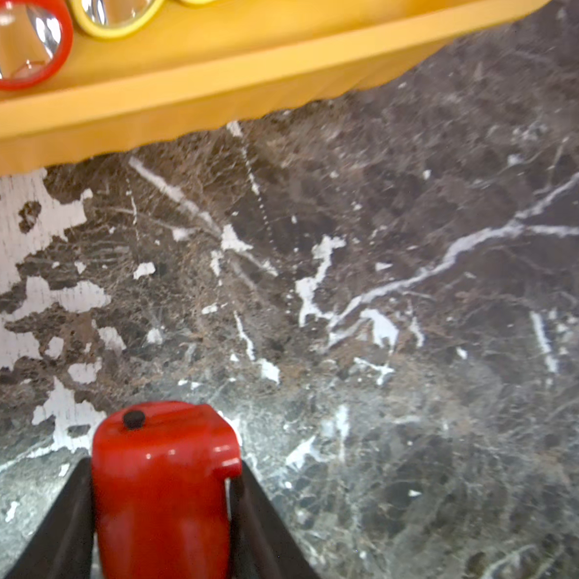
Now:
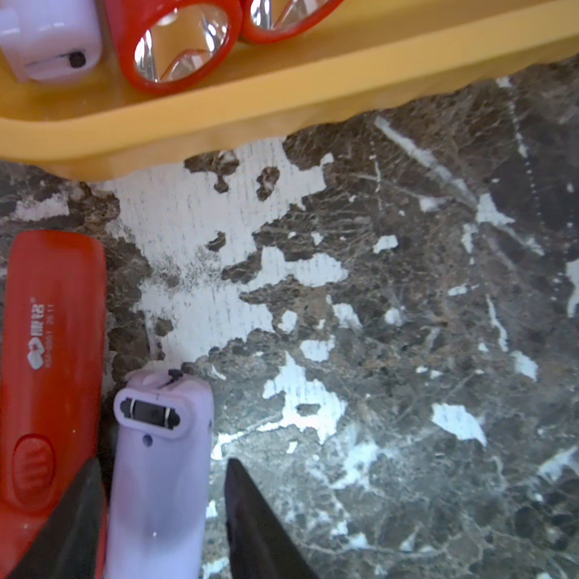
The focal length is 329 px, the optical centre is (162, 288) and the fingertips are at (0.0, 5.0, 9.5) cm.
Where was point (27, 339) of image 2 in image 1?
out of view
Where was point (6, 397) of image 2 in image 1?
out of view
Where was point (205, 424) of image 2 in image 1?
out of view
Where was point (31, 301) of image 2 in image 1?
out of view
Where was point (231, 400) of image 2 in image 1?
[0, 430]
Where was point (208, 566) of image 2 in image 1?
out of view
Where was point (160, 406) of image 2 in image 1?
out of view
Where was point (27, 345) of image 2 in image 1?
out of view
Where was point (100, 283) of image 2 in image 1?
out of view
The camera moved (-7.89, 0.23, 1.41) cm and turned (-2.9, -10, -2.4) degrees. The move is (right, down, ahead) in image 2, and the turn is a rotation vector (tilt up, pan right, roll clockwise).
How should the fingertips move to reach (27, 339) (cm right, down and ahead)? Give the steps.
Same point in image 1: out of view, so can't triangulate
Depth ≈ 10.7 cm
Right of the camera = (x - centre x) × depth / focal length = (27 - 162) × 10.7 / 329 = -4.4 cm
Down from the camera = (y - centre y) × depth / focal length = (339 - 288) × 10.7 / 329 = 1.7 cm
Offset = (right, down, depth) - fingertips = (-4.4, 1.7, 10.7) - (0.0, 5.0, 9.5) = (-4.4, -3.3, 1.2) cm
Would the fingertips close on that exact spot? no
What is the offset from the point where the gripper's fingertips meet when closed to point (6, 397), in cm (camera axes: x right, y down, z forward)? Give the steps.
Same point in image 1: out of view, so can't triangulate
Depth ≈ 11.1 cm
Right of the camera ≈ -5.3 cm
Down from the camera ≈ 3.4 cm
Offset = (right, down, depth) - fingertips = (-5.3, 3.4, 11.1) - (0.0, 5.0, 9.5) = (-5.3, -1.6, 1.6) cm
Would the fingertips close on that exact spot? no
